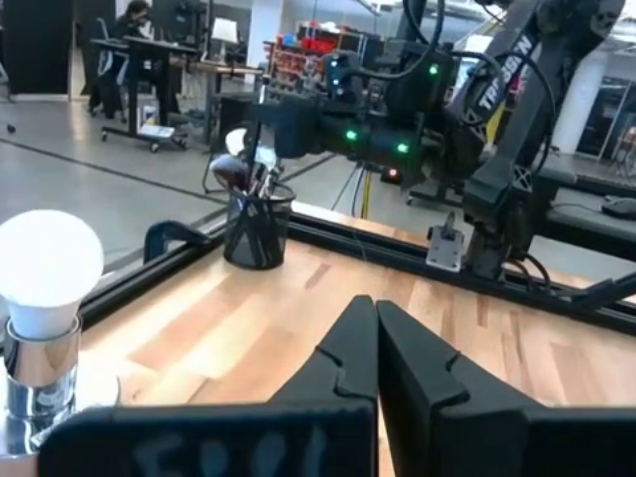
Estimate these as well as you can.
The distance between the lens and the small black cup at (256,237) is 55.9 centimetres.
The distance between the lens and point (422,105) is 44.9 centimetres.
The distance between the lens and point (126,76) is 402.4 centimetres.
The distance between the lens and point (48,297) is 24.8 centimetres.
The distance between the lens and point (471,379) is 6.4 centimetres.
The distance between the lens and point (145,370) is 37.2 centimetres.
